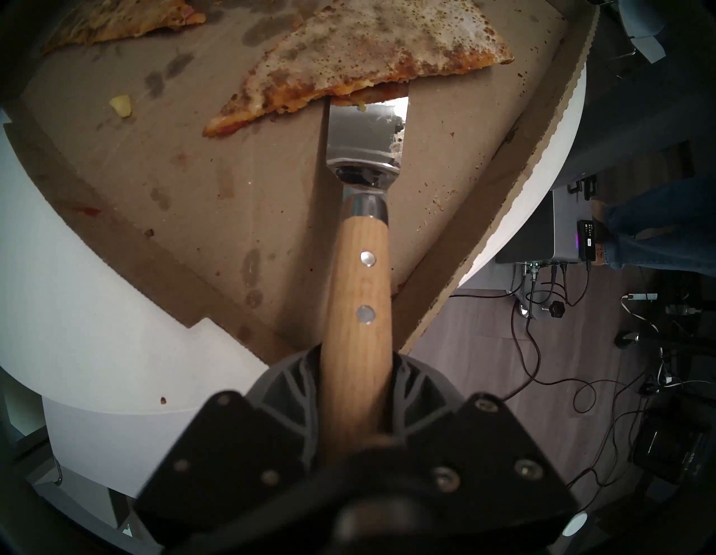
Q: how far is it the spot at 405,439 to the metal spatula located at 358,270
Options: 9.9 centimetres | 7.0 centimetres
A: 7.0 centimetres
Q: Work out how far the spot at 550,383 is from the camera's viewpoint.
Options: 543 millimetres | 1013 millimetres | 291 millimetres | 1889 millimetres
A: 1013 millimetres
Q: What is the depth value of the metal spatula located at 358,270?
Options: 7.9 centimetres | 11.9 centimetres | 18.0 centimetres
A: 11.9 centimetres
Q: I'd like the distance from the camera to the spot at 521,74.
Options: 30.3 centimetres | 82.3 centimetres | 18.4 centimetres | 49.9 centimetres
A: 18.4 centimetres
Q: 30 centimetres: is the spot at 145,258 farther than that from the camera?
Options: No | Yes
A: No
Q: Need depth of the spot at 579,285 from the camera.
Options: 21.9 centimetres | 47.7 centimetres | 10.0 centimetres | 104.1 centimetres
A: 104.1 centimetres
